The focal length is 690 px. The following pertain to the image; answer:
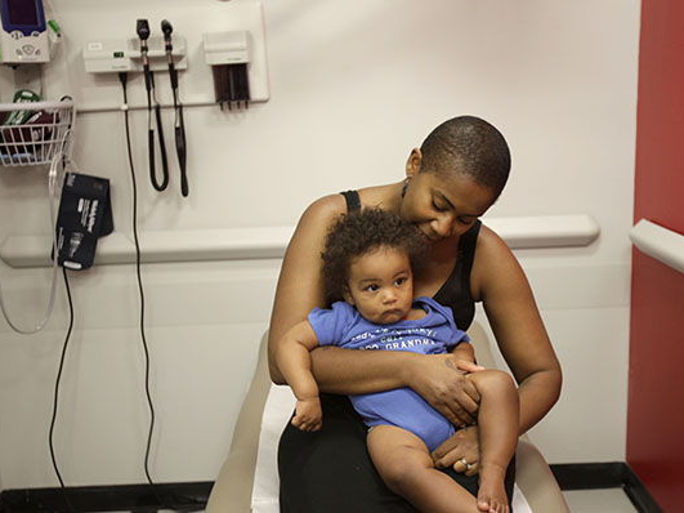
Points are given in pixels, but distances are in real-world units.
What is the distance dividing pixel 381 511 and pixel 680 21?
152cm

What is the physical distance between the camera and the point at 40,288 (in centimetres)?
228

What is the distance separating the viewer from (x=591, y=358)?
231 centimetres

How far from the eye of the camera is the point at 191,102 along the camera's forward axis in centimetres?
214

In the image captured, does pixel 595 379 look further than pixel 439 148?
Yes

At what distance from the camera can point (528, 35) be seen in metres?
2.11

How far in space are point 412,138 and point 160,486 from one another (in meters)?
1.48

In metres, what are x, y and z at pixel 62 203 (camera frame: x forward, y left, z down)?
(2.16, 0.87, -0.17)

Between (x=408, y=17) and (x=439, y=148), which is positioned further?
(x=408, y=17)

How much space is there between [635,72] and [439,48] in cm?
62

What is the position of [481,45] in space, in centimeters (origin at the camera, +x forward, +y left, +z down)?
(212, -43, -65)

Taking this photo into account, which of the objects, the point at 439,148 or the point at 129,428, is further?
the point at 129,428

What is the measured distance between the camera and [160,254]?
2210 mm

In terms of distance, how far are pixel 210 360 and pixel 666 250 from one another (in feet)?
4.77

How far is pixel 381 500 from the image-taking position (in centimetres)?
123

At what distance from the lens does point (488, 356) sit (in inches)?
77.2

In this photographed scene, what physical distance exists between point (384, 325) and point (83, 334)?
1358 millimetres

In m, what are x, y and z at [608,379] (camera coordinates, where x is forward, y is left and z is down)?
(2.33, -0.91, 0.42)

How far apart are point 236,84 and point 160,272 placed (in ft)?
2.15

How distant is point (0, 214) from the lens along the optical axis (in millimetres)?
2232

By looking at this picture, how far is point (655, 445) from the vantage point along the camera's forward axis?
7.05 feet
